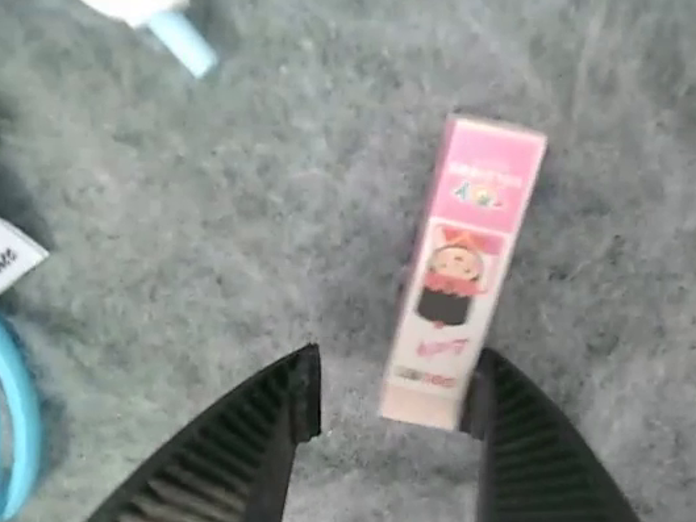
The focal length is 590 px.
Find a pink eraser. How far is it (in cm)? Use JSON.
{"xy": [488, 161], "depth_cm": 10.5}
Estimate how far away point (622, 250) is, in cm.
12.3
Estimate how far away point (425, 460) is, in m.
0.137
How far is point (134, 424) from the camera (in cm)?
13.3
